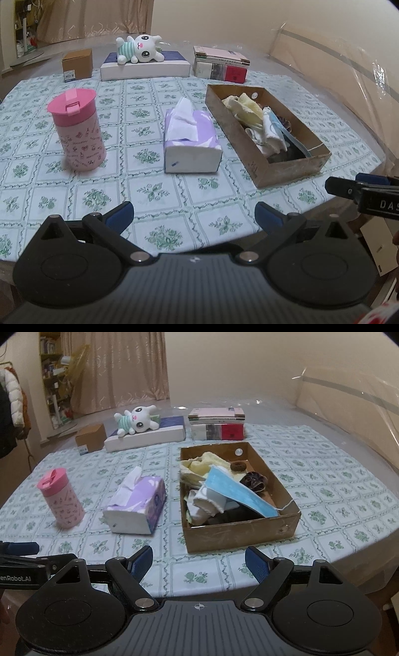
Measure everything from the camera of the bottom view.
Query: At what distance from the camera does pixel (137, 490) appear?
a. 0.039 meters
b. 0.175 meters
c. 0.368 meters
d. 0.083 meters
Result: c
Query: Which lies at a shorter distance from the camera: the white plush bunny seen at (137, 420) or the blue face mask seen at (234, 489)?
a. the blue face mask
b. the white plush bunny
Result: a
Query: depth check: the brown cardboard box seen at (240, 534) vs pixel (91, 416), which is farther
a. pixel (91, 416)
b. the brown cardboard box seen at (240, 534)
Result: a
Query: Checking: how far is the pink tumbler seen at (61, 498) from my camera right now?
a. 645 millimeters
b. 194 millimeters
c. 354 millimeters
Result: c
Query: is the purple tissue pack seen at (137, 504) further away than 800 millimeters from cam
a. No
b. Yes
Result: a
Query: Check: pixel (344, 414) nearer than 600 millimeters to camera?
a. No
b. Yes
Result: a
